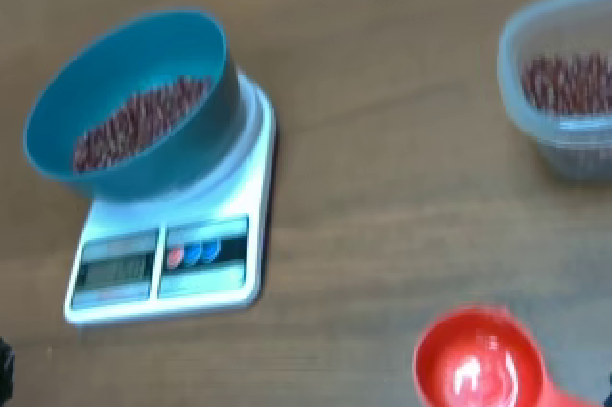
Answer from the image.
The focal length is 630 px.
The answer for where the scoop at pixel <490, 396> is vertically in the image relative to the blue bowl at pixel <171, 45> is down.
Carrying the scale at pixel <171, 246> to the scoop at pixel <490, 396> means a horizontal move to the right in the frame.
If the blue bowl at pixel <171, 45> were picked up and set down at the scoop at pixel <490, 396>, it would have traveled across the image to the right.
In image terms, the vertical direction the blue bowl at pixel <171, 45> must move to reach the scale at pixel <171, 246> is down.
